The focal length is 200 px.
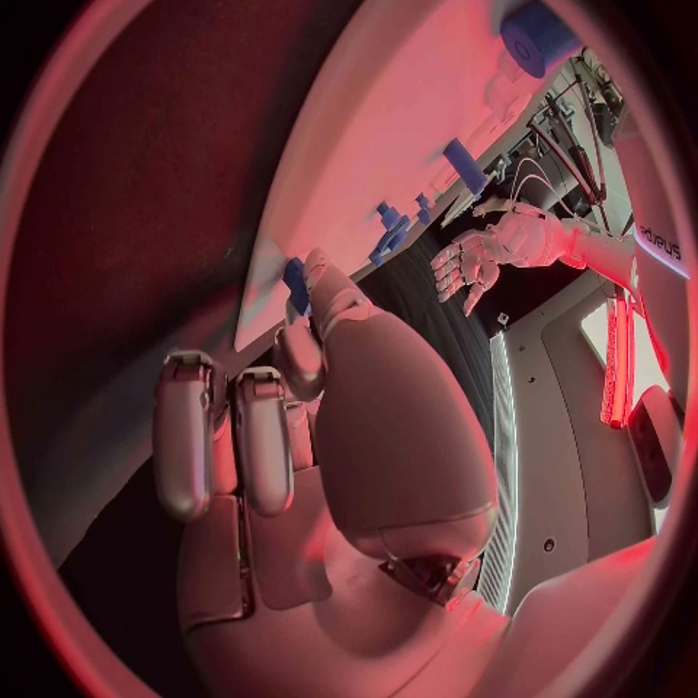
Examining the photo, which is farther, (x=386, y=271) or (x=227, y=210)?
(x=386, y=271)

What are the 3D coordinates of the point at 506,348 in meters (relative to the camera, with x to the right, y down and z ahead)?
(2.366, -0.009, 2.253)

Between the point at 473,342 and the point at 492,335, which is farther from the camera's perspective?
the point at 492,335

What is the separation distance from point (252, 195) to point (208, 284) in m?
0.04

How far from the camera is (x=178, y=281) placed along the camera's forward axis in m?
0.06

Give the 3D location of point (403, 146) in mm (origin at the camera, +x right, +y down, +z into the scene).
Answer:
(29, -79, 73)

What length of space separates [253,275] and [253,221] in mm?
28

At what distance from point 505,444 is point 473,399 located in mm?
559

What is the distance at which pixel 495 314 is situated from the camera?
97.46 inches

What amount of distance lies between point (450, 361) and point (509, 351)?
182.3 centimetres

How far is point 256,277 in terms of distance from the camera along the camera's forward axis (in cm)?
10.3

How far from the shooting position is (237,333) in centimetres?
14.0

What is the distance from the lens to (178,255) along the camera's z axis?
55 millimetres

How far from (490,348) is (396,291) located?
234.4cm

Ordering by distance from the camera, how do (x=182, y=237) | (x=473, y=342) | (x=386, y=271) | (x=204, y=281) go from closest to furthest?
(x=182, y=237) < (x=204, y=281) < (x=386, y=271) < (x=473, y=342)

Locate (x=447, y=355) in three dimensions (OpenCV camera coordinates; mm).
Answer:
(737, 37, 1277)

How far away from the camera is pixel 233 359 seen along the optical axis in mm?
182

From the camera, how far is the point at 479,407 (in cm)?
140.3

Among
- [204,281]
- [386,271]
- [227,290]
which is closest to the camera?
[204,281]

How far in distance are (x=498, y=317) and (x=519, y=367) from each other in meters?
0.87

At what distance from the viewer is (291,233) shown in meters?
0.07

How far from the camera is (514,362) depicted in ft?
6.47

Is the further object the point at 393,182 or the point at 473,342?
the point at 473,342
